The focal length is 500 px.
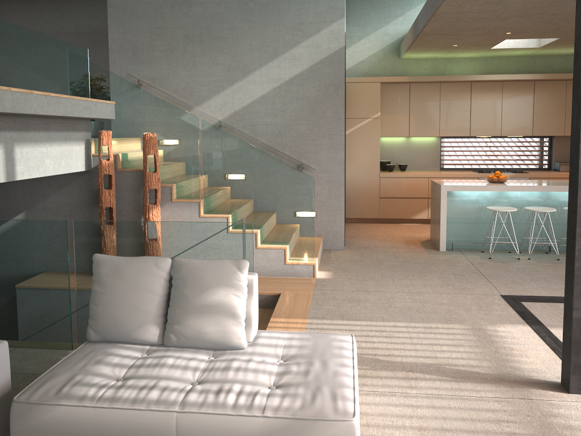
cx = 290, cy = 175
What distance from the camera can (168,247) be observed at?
359cm

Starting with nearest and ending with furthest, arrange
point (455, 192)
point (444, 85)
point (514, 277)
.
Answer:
1. point (514, 277)
2. point (455, 192)
3. point (444, 85)

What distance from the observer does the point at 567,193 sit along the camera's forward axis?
6697 mm

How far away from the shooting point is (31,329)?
148 inches

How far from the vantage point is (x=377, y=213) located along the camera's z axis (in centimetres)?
887

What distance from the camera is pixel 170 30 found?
6945mm

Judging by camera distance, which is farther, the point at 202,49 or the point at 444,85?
the point at 444,85

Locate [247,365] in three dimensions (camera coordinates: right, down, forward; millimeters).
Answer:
(-220, 974, 2579)

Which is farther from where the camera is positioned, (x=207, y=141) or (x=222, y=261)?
(x=207, y=141)

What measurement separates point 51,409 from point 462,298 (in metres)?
3.77

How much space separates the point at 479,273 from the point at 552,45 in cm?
429

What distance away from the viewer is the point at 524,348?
3.71 metres

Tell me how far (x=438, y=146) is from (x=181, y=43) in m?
5.00

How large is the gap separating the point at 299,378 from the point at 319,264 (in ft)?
12.2

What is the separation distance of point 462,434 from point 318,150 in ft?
15.0

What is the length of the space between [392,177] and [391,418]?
626 centimetres

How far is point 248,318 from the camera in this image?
295cm

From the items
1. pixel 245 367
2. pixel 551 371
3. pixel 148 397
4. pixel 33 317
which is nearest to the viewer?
pixel 148 397

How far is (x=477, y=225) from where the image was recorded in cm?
686

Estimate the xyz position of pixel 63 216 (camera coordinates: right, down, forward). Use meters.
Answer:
(-2.64, 0.47, 5.84)

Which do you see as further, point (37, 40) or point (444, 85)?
point (444, 85)

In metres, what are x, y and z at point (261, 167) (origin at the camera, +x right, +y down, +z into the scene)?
(-0.32, -0.09, 5.62)

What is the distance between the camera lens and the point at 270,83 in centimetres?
685
